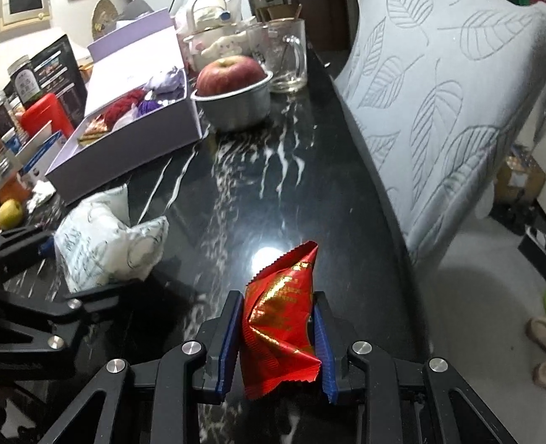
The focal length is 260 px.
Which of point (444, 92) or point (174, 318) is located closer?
point (174, 318)

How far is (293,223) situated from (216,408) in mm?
132

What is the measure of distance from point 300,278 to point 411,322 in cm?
7.8

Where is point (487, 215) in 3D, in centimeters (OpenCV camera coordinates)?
(110.4, -4.2, 98.9)

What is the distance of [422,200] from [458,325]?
2.586ft

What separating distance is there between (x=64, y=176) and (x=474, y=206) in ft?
1.668

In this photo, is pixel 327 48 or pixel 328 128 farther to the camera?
pixel 327 48

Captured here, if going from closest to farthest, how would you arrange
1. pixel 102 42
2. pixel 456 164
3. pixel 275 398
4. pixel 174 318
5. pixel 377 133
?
1. pixel 275 398
2. pixel 174 318
3. pixel 456 164
4. pixel 377 133
5. pixel 102 42

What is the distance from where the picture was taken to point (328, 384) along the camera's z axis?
0.068 metres

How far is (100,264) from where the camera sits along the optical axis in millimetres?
113

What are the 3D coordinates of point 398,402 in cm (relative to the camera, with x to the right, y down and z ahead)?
(3.3, 4.7, 4.9)

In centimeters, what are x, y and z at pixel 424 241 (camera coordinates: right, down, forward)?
(19.2, 2.4, 28.8)

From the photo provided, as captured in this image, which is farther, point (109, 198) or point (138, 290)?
point (109, 198)

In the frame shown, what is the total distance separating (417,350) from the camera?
11.2 cm

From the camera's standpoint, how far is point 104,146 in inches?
10.08

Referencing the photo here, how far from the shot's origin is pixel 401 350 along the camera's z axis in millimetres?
114

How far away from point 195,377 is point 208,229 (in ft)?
0.452

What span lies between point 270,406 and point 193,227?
144 mm

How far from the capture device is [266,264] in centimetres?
16.7

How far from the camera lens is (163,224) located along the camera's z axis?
0.139 metres

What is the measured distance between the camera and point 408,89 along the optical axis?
1.003 ft

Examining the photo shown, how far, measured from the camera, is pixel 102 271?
114mm

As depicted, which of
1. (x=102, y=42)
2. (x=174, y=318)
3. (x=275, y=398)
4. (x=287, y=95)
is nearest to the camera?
(x=275, y=398)
